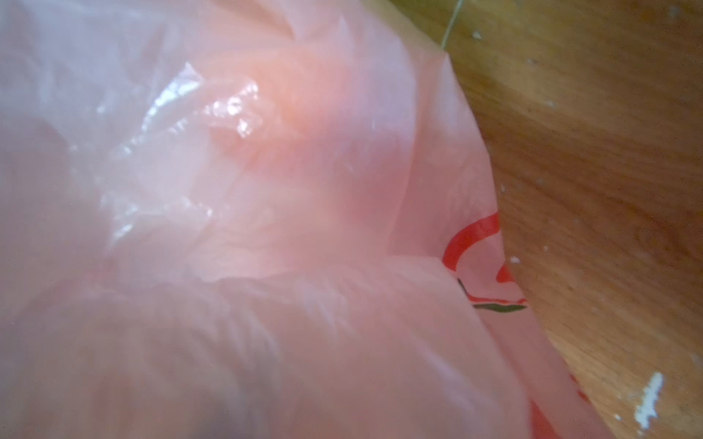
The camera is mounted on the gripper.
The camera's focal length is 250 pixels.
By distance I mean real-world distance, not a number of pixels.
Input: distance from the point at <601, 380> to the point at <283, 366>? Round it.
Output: 16 centimetres
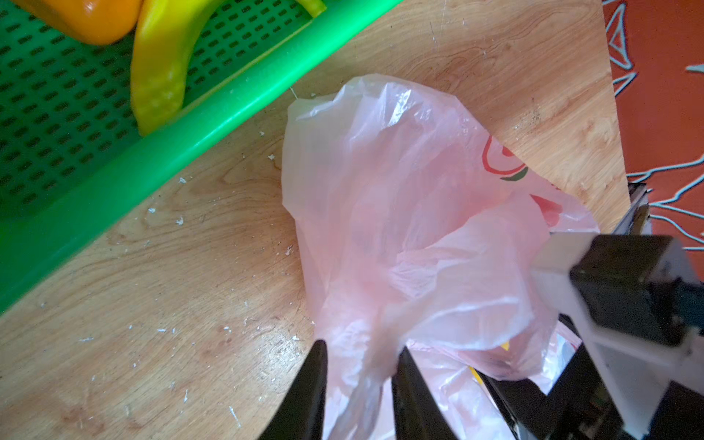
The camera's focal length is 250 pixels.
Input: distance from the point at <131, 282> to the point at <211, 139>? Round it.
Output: 14 centimetres
